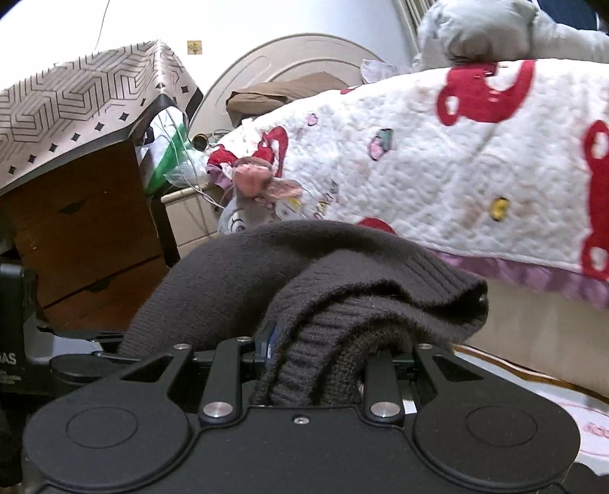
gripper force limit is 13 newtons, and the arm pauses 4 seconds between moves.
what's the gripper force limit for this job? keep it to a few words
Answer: 13 newtons
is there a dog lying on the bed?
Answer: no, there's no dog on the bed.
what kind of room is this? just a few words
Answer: a bedroom
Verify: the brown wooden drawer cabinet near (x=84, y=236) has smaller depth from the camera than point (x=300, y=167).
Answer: Yes.
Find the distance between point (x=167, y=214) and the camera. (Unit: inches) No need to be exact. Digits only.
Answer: 32
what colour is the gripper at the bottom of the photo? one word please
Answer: black
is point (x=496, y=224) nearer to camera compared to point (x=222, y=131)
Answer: Yes.
